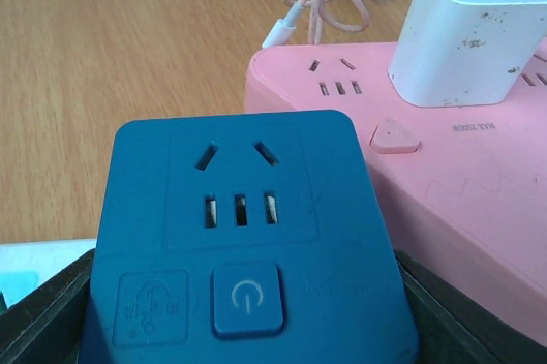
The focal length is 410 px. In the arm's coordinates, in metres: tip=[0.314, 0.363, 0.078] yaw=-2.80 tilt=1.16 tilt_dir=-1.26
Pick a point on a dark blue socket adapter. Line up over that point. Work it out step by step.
Dark blue socket adapter: pixel (241, 237)
Going straight down, the gripper lands at: (246, 273)
Offset right in the image ≈ -0.003 m
Offset up in the image ≈ -0.001 m
Image right, in the arm's axes = (cos(yaw), sin(yaw)) = (cos(-2.80), sin(-2.80)) = (-0.942, -0.335)
Image up, in the arm's axes = (-sin(yaw), cos(yaw)) = (0.335, -0.942)
Move = offset right × image right + offset up × image up = -0.003 × (-0.942, -0.335) + (-0.001) × (0.335, -0.942) = (0.002, 0.002) m
Target = tip + move = (0.314, 0.363) + (0.002, 0.002) = (0.316, 0.365) m
Length of the move = √(0.002² + 0.002²) = 0.003 m
Lined up before the move (within 0.02 m)? 0.003 < 0.02, so yes
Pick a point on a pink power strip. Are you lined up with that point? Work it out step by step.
Pink power strip: pixel (474, 194)
Going straight down, the gripper lands at: (246, 273)
Offset right in the image ≈ 0.068 m
Offset up in the image ≈ 0.028 m
Image right, in the arm's axes = (cos(yaw), sin(yaw)) = (cos(-2.80), sin(-2.80)) = (-0.942, -0.335)
Image up, in the arm's axes = (-sin(yaw), cos(yaw)) = (0.335, -0.942)
Move = offset right × image right + offset up × image up = 0.068 × (-0.942, -0.335) + 0.028 × (0.335, -0.942) = (-0.055, -0.049) m
Target = tip + move = (0.314, 0.363) + (-0.055, -0.049) = (0.259, 0.314) m
Length of the move = √((-0.055)² + (-0.049)²) = 0.074 m
Lined up (within 0.02 m)? 0.074 ≥ 0.02, so no
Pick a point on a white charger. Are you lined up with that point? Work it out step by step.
White charger: pixel (474, 39)
Going straight down, the gripper lands at: (246, 273)
Offset right in the image ≈ 0.068 m
Offset up in the image ≈ 0.065 m
Image right, in the arm's axes = (cos(yaw), sin(yaw)) = (cos(-2.80), sin(-2.80)) = (-0.942, -0.335)
Image up, in the arm's axes = (-sin(yaw), cos(yaw)) = (0.335, -0.942)
Move = offset right × image right + offset up × image up = 0.068 × (-0.942, -0.335) + 0.065 × (0.335, -0.942) = (-0.042, -0.084) m
Target = tip + move = (0.314, 0.363) + (-0.042, -0.084) = (0.272, 0.279) m
Length of the move = √((-0.042)² + (-0.084)²) = 0.094 m
Lined up (within 0.02 m)? 0.094 ≥ 0.02, so no
